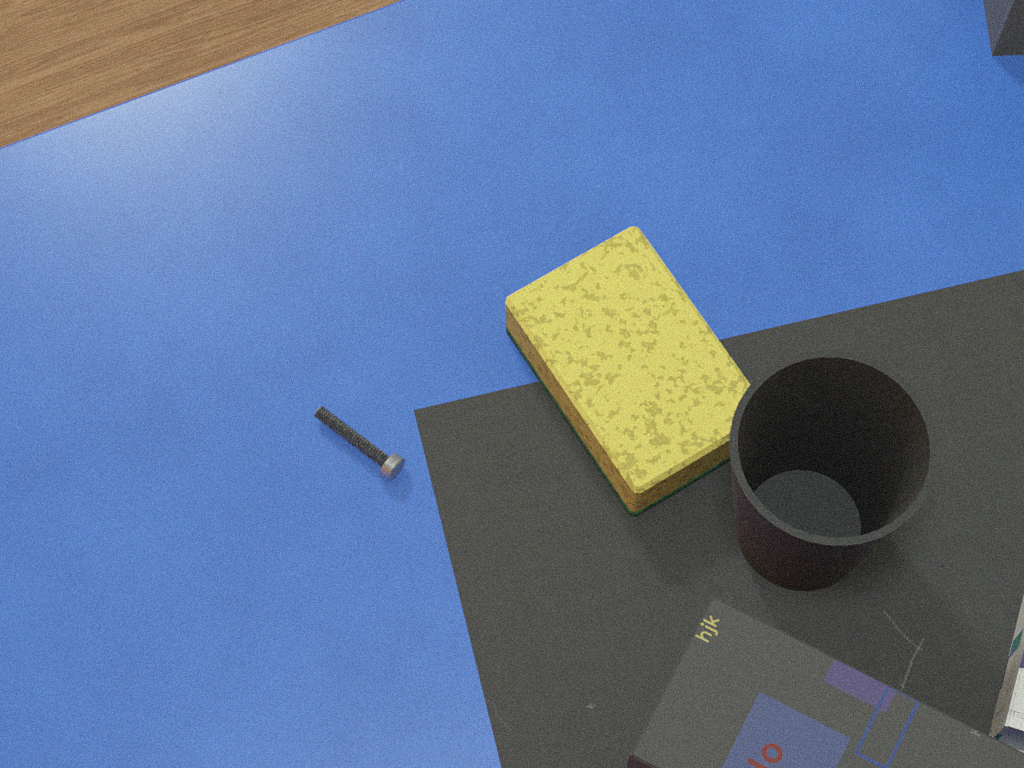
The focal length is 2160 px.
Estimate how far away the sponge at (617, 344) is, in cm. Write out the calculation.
Physical span ≈ 10.4 cm
Edge pixels: (564, 264), (705, 474)
Apparent span = √((705 - 564)² + (474 - 264)²) = 253 px
Depth = focal length · physical span / apparent span = 2160 · 10.4 / 253 = 88.8 cm
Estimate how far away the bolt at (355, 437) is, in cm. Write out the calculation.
Physical span ≈ 4.5 cm
Edge pixels: (318, 408), (399, 472)
Apparent span = √((399 - 318)² + (472 - 408)²) = 103 px
Depth = focal length · physical span / apparent span = 2160 · 4.5 / 103 = 94.4 cm
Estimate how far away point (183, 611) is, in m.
0.87
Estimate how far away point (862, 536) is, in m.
0.78
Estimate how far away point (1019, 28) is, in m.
0.94
